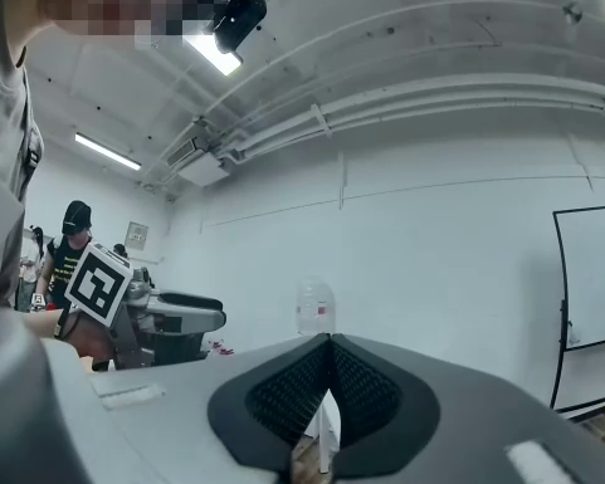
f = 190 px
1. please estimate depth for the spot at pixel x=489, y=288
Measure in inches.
36.7 in
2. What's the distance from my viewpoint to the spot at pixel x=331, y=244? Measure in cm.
174.8 cm
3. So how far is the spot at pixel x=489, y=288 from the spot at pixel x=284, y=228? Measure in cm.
197.7 cm
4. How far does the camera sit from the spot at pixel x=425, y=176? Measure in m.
1.383 m
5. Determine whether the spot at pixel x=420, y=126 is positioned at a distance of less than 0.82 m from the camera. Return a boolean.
false
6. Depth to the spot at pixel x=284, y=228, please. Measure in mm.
2117 mm
